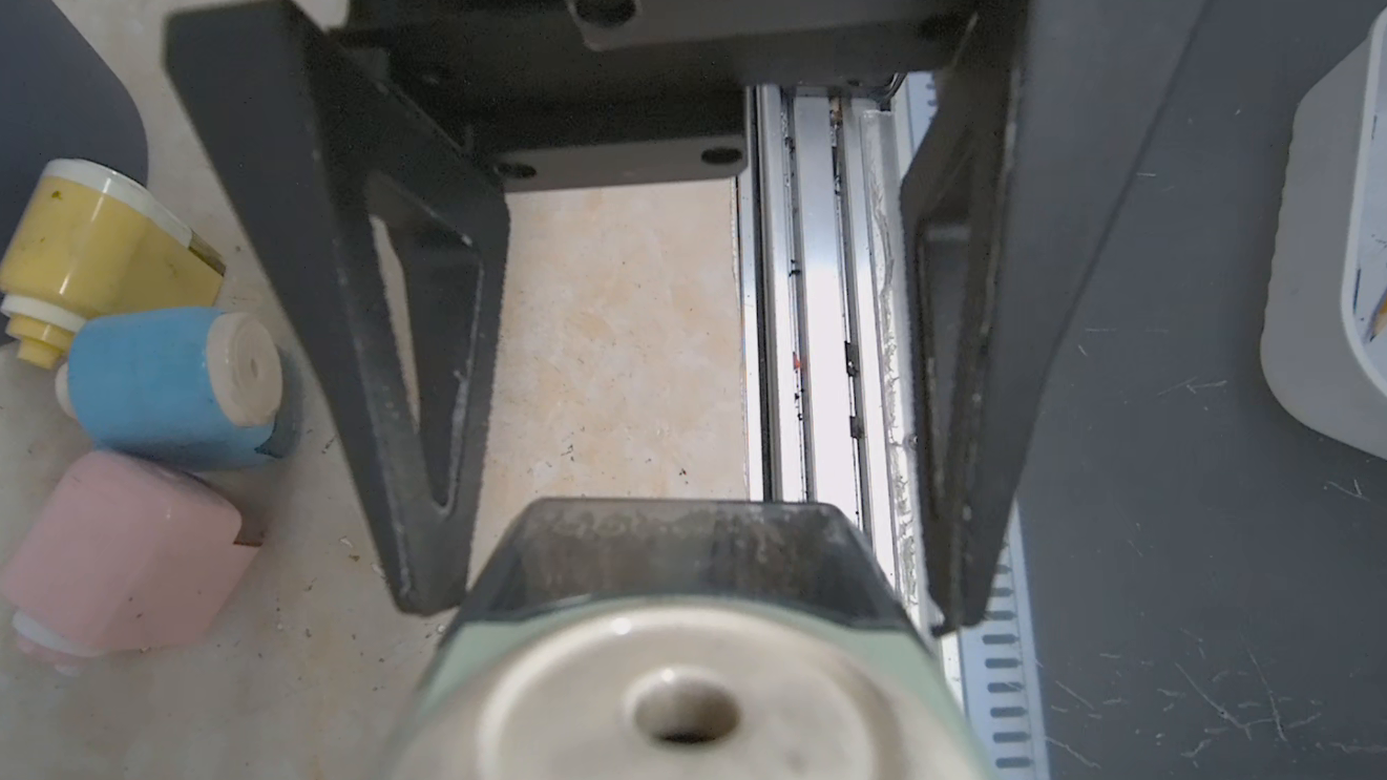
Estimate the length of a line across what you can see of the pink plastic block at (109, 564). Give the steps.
Physical span ≈ 8.2 cm
Edges: (38, 519), (208, 627)
Apparent span = √((208 - 38)² + (627 - 519)²) = 201 px
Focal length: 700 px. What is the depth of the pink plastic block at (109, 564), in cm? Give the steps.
Distance = focal length × physical span / apparent span = 700 × 8.2 / 201 = 28.6 cm
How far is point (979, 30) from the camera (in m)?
0.09
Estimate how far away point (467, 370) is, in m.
0.13
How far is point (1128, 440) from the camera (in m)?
0.39
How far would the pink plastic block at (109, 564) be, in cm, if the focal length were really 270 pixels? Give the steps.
Distance = focal length × physical span / apparent span = 270 × 8.2 / 201 = 11.0 cm
